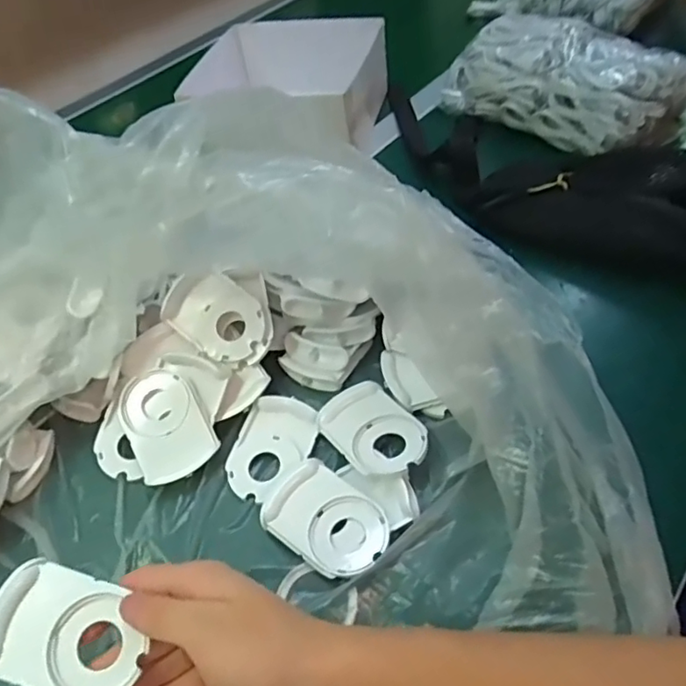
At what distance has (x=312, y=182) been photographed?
0.341 m

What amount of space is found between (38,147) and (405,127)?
17.94 inches

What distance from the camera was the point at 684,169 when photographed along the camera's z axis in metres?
0.561

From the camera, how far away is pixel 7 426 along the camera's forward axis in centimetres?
41.6

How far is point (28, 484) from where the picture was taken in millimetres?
431

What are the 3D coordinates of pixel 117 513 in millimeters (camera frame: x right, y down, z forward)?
(-161, 122, 420)

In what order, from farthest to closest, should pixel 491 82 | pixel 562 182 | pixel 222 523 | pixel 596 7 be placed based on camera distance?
pixel 596 7
pixel 491 82
pixel 562 182
pixel 222 523

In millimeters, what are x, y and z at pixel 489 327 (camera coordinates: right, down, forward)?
(86, -9, 340)

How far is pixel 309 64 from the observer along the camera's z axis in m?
0.792

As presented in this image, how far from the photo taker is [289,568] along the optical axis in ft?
1.224

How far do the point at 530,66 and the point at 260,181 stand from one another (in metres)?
0.433

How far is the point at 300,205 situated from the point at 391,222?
0.054 meters

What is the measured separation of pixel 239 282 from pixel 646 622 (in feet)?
1.157

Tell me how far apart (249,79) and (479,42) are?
33.4 cm

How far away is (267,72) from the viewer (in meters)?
0.823

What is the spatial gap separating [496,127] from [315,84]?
0.263 meters

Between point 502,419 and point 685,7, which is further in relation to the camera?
point 685,7

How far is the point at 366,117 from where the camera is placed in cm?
71.4

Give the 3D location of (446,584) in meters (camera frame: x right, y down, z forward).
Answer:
(0.064, 0.148, 0.358)

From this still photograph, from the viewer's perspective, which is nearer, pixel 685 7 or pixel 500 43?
pixel 500 43

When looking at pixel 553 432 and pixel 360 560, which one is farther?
pixel 360 560

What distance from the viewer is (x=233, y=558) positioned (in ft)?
1.264

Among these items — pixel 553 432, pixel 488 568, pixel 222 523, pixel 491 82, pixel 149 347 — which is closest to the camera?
pixel 553 432
